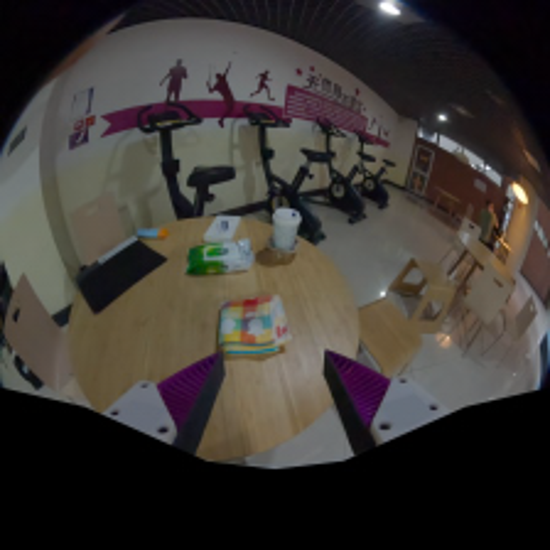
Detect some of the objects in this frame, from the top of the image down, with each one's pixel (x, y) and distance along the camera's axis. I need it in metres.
1. black exercise bike: [175, 116], 1.172 m
2. black exercise bike: [371, 187], 3.980 m
3. black exercise bike: [281, 192], 2.164 m
4. black exercise bike: [342, 195], 3.157 m
5. white paper cup: [286, 222], 0.648 m
6. green wet wipes pack: [207, 259], 0.632 m
7. black folder: [101, 283], 0.520 m
8. wooden chair: [435, 286], 1.303 m
9. colorful checkered cloth: [249, 327], 0.448 m
10. wooden chair: [389, 337], 0.941 m

